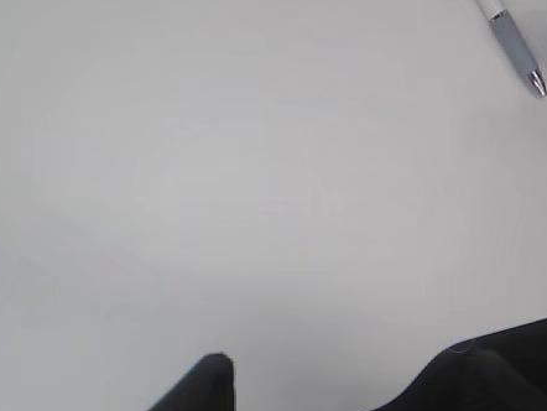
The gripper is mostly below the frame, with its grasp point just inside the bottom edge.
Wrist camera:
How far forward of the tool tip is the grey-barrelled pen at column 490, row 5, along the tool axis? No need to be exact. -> 29 centimetres
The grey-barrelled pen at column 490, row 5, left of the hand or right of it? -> right
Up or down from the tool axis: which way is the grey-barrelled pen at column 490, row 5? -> up
